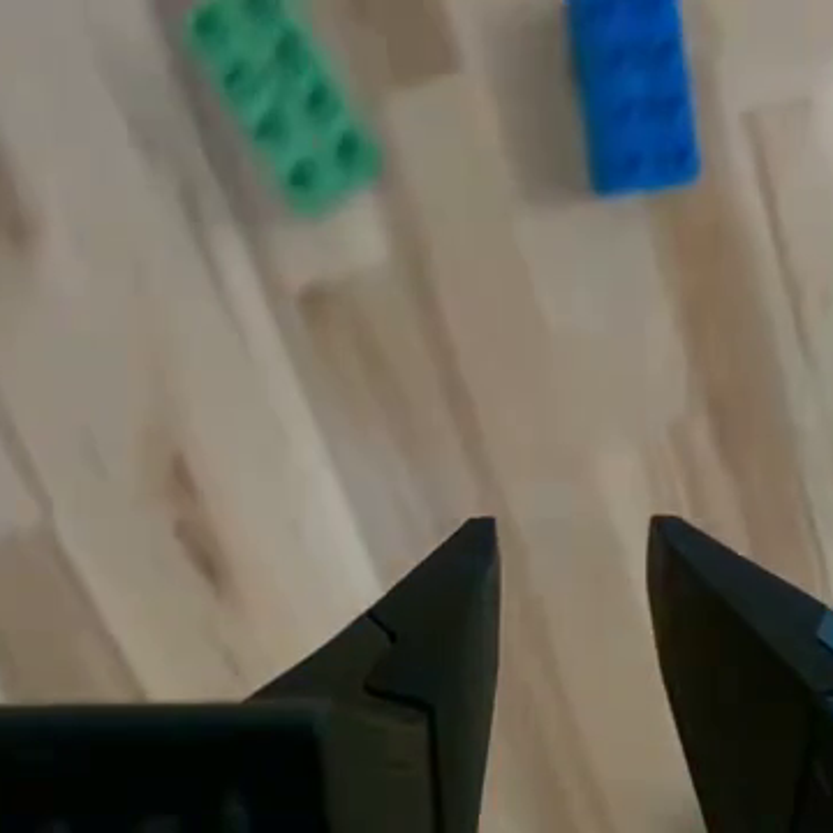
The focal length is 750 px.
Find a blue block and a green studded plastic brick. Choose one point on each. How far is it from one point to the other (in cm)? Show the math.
Blue block: at (628, 45), depth: about 23.4 cm
Green studded plastic brick: at (253, 45), depth: about 21.9 cm
Offset across the image: about 11.3 cm
Depth offset = 23.4 - 21.9 = 1.5 cm
Total distance = sqrt(offset across the image^2 + depth offset^2) = sqrt(11.3^2 + 1.5^2) = 11.4 cm
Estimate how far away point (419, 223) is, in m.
0.250
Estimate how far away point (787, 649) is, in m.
0.066
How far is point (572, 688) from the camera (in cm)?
28.9
